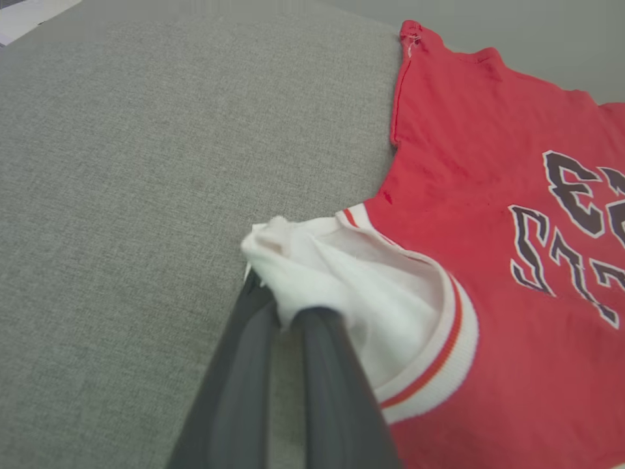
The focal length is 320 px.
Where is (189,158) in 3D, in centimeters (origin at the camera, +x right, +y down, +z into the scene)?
(-7.2, -4.5, 17.8)

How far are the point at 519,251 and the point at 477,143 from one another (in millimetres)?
93

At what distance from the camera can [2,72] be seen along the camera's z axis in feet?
0.61

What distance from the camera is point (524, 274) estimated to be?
7.56 inches

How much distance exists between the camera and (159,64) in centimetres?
21.9

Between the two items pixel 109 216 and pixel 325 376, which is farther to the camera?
pixel 109 216

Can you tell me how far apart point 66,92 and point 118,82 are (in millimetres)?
34

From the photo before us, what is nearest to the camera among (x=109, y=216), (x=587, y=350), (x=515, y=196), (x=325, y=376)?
(x=325, y=376)

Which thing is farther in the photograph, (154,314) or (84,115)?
(84,115)

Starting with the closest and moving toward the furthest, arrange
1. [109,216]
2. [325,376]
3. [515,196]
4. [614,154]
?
[325,376] < [109,216] < [515,196] < [614,154]

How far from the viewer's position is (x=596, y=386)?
17.1 cm

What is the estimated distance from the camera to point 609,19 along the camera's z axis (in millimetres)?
524

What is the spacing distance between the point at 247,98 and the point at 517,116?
0.772 feet

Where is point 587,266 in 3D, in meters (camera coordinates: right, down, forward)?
(0.169, 0.019, 0.213)

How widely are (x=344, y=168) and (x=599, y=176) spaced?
217 mm

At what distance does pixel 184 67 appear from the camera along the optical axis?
0.22 metres

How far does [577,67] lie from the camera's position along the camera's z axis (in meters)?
0.59

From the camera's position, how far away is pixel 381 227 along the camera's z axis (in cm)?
18.3

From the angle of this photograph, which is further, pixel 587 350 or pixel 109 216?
pixel 587 350

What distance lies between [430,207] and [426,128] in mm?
74

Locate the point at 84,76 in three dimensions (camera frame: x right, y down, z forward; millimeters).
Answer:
(-158, -111, 197)

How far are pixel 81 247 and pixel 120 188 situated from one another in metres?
0.04

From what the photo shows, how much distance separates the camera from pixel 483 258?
0.19 meters
